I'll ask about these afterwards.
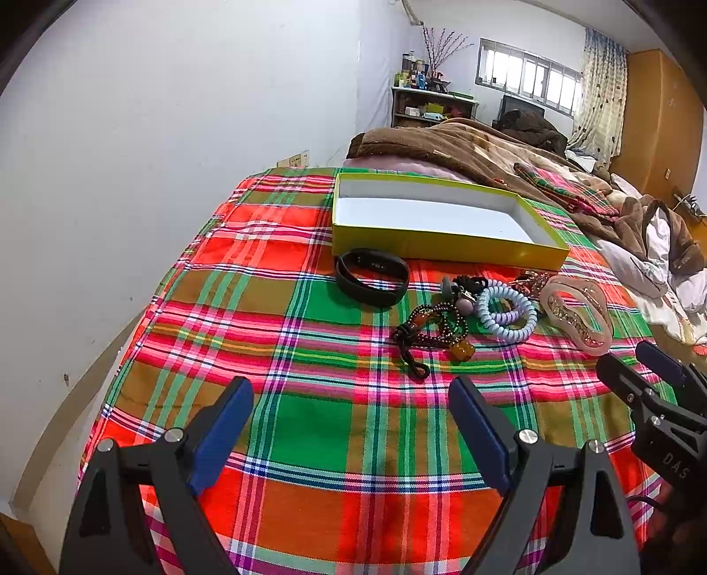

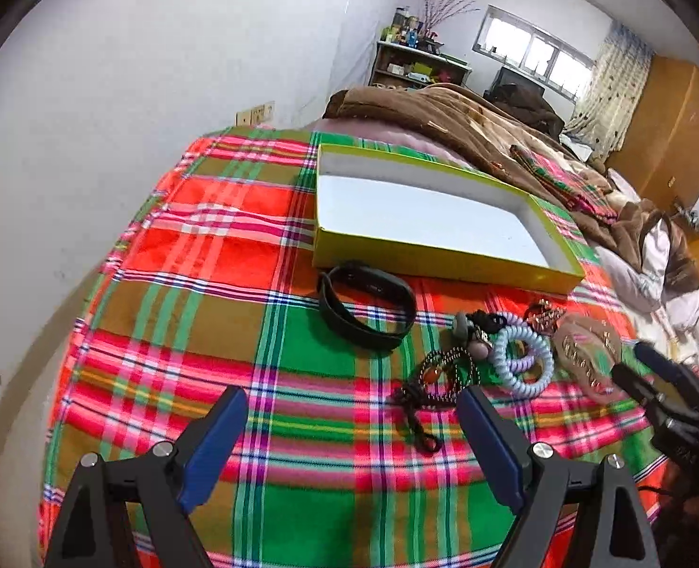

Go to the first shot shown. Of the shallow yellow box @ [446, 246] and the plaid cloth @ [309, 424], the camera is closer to the plaid cloth.
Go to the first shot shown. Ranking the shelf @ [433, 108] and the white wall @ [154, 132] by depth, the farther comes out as the shelf.
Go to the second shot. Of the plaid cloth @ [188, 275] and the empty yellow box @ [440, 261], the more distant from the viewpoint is the empty yellow box.
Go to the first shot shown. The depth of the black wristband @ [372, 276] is 24 centimeters.
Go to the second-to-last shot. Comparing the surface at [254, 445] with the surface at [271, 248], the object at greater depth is the surface at [271, 248].
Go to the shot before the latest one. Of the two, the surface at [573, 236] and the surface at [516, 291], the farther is the surface at [573, 236].
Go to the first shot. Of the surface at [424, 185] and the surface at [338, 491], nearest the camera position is the surface at [338, 491].
